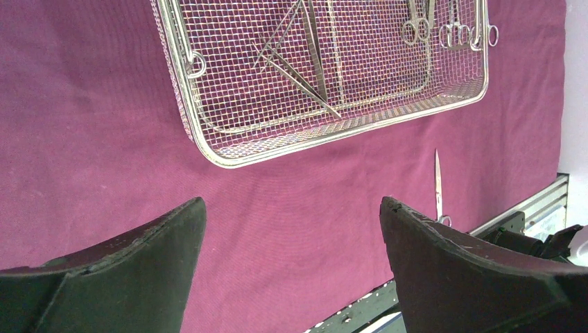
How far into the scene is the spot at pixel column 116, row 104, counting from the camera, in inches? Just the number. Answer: 9
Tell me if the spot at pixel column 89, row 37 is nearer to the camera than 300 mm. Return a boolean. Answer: true
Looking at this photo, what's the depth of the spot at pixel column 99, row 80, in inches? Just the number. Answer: 9
